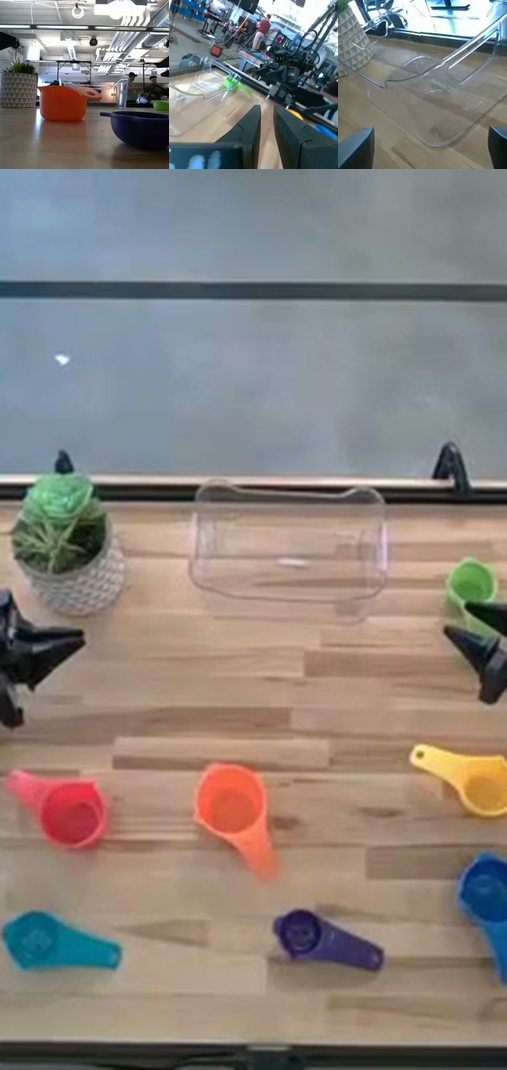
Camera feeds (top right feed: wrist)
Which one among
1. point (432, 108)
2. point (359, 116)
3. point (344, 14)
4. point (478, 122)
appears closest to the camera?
point (432, 108)

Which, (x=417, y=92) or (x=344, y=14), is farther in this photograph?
(x=344, y=14)

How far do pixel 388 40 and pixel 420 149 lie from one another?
42.4 centimetres

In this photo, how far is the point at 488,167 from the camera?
234 mm

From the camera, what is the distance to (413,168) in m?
0.262

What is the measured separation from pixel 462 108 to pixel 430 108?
4.6cm

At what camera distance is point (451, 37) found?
1.573 ft

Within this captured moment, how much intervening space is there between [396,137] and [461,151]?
95 millimetres

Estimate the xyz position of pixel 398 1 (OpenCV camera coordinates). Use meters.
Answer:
(-0.379, -1.281, 3.640)

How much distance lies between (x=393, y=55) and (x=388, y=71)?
0.235 feet

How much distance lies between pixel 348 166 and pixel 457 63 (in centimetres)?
17.9

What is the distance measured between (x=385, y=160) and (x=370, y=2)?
346.3cm

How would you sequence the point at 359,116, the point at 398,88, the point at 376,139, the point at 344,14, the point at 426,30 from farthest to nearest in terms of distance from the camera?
the point at 426,30 → the point at 344,14 → the point at 359,116 → the point at 376,139 → the point at 398,88

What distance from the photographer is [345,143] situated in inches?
3.23

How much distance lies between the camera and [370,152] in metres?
0.092

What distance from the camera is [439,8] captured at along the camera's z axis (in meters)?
3.629

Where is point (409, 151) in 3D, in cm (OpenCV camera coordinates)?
(-1.7, 8.3, 28.6)

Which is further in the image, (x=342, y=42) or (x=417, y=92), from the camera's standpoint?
(x=342, y=42)

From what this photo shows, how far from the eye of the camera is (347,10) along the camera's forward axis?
1.684 ft

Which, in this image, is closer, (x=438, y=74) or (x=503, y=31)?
(x=438, y=74)

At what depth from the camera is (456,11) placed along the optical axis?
3323 mm

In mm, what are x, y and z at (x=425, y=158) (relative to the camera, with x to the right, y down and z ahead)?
(3, 86, 268)

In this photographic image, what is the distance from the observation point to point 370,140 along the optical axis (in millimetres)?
91
